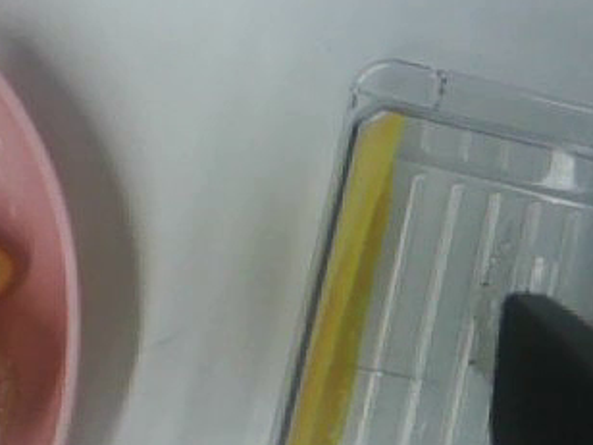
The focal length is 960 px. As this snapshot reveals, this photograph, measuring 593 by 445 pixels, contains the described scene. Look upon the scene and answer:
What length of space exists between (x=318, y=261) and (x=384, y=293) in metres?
0.020

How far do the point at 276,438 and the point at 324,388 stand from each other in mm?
38

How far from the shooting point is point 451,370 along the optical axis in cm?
27.2

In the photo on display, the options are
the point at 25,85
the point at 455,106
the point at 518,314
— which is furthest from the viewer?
the point at 25,85

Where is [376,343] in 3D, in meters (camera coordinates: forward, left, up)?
(0.271, -0.022, -0.033)

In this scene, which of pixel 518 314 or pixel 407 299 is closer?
pixel 518 314

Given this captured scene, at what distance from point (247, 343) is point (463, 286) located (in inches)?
2.43

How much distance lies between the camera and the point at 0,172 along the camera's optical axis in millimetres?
252

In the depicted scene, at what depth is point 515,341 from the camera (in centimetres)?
11.4

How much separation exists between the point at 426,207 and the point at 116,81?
0.309ft

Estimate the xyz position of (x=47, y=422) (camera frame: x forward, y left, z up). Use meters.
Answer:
(0.237, 0.061, -0.048)

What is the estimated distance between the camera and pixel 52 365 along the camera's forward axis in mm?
241

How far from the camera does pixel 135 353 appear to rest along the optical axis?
266mm

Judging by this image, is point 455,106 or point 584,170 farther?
point 584,170

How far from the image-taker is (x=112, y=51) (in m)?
0.269

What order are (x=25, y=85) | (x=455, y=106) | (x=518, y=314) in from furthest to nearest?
(x=25, y=85) → (x=455, y=106) → (x=518, y=314)

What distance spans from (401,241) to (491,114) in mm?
55

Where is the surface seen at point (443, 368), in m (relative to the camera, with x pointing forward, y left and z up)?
(0.272, -0.040, -0.039)

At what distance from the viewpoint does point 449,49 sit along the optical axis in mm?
277

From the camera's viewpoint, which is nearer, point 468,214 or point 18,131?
point 18,131

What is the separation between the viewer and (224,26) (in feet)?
0.892

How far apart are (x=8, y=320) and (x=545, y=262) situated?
0.147 m

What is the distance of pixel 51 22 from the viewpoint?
26.8 centimetres
